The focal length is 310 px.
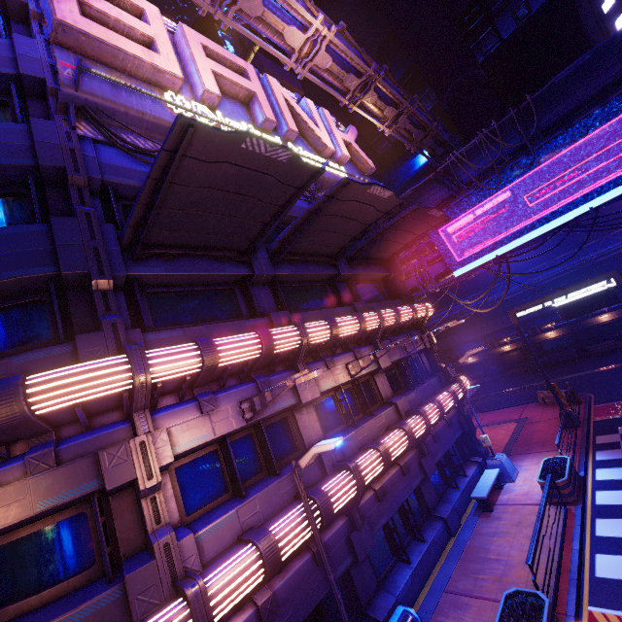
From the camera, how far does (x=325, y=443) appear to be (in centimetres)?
673

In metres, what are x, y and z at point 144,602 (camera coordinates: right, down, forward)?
(-3.01, 5.25, 5.61)

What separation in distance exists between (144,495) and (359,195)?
10.0 m

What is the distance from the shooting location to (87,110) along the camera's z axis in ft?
28.1

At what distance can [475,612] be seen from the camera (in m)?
8.67

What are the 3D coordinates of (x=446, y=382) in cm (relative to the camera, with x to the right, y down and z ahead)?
(745, 393, 1709)

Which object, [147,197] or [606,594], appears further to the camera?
[606,594]

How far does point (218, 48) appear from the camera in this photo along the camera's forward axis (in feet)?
41.1

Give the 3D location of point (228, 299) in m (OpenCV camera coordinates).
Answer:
(-2.85, -0.39, 10.78)

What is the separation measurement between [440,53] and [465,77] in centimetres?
1300

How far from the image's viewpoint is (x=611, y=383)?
2241 cm

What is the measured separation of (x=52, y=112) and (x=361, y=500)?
13985 millimetres

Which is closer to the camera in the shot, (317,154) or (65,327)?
(65,327)

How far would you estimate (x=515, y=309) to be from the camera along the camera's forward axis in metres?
19.0

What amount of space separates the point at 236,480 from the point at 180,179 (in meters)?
7.77

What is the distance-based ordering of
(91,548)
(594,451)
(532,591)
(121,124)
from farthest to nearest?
1. (594,451)
2. (121,124)
3. (532,591)
4. (91,548)

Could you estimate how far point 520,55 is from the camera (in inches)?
2402

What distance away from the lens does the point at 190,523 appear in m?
7.17

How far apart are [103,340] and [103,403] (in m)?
1.36

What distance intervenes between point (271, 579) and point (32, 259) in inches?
365

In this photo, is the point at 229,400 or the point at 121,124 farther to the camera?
the point at 121,124

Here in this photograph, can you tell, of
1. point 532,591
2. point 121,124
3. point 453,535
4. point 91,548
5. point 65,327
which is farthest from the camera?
point 453,535

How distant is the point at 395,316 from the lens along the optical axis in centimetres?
1488
